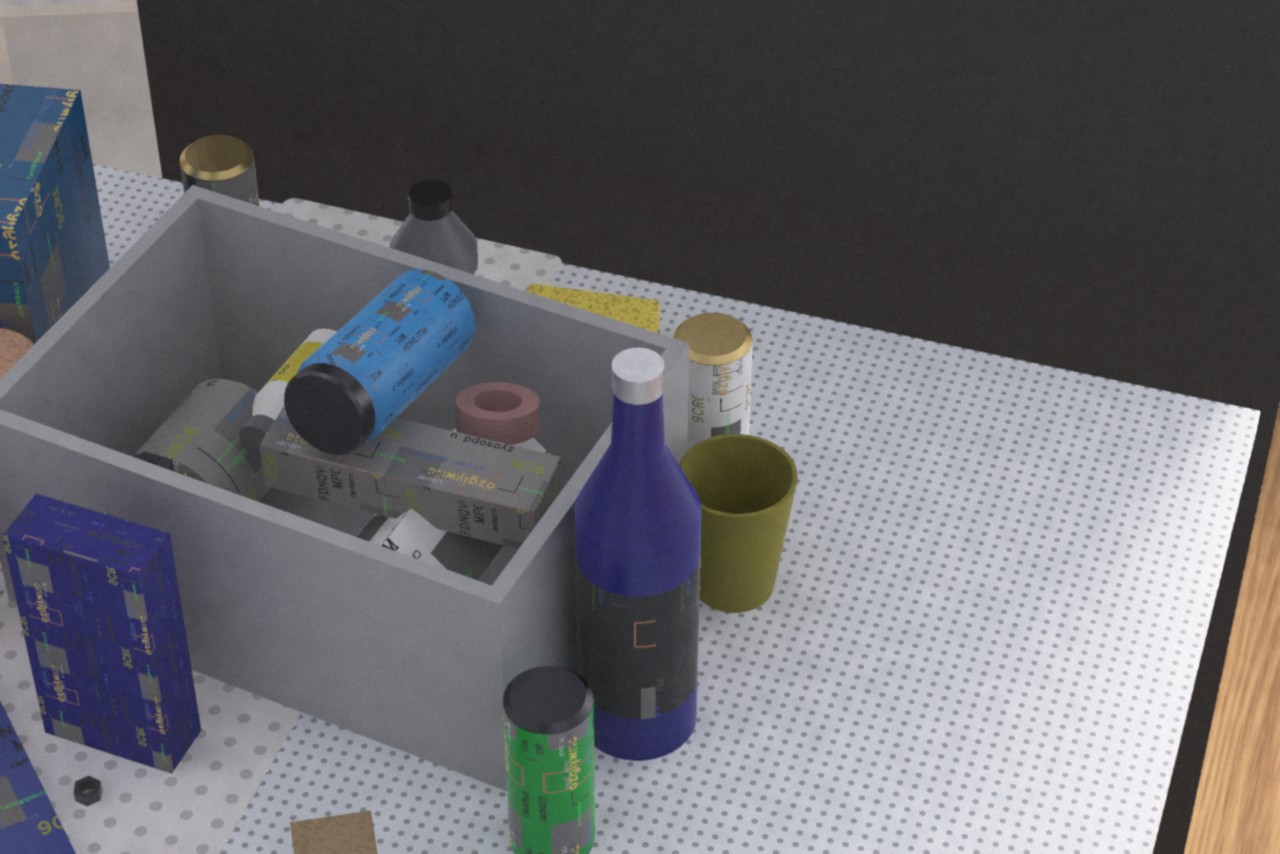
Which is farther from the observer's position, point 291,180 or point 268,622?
point 291,180

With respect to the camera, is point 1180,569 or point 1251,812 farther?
point 1251,812

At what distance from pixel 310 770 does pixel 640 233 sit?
0.655 meters

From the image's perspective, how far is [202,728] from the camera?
5.831ft

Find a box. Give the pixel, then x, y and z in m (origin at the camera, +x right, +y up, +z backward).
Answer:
(104,631), at (-0.324, -0.124, -1.676)

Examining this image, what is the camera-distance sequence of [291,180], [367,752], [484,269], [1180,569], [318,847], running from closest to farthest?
[318,847] < [367,752] < [1180,569] < [484,269] < [291,180]

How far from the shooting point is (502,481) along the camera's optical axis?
68.92 inches

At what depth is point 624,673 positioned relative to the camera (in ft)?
5.591

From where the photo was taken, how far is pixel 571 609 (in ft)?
5.718

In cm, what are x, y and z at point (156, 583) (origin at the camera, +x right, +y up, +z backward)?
(-28.9, -9.3, -165.5)

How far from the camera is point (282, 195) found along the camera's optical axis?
234.8 centimetres

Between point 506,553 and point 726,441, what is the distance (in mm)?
176

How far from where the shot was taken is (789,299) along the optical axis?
7.358ft

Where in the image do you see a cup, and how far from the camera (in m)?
[740, 539], 1.794 m

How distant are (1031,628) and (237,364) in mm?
600

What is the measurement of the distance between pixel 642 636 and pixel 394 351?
249mm

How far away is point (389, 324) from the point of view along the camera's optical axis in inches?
69.83

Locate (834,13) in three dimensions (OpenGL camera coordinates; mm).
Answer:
(144, 305, -2047)

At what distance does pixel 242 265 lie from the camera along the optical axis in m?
1.930
